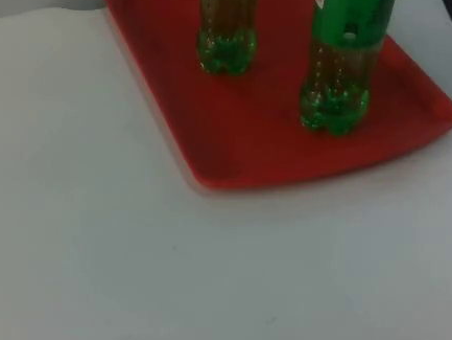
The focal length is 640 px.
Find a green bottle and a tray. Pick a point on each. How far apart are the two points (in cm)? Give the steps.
Green bottle: pixel (353, 4), depth ≈ 48.3 cm
Tray: pixel (242, 138), depth ≈ 58.1 cm
Difference in the image plane ≈ 11.2 cm
Depth difference = 58.1 - 48.3 = 9.8 cm
Distance = √(difference in the image plane² + depth difference²) = √(11.2² + 9.8²) = 14.9 cm
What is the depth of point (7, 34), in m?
0.694
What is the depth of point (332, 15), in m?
0.500
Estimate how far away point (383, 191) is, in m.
0.543
